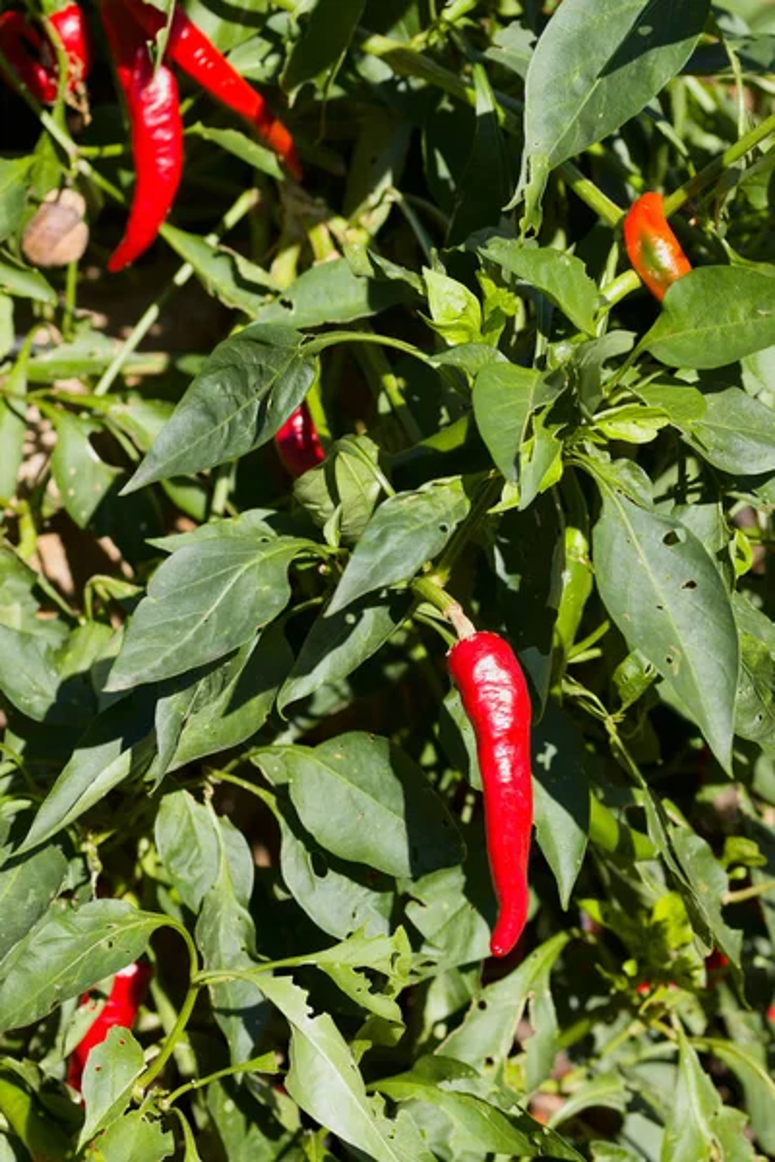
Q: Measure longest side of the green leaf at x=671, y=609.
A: 8.8cm.
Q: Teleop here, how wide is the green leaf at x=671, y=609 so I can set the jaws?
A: About 3.2cm.
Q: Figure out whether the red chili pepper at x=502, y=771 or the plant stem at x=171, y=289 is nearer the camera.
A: That's the red chili pepper.
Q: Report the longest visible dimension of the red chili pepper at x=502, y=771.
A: Looks like 9.5cm.
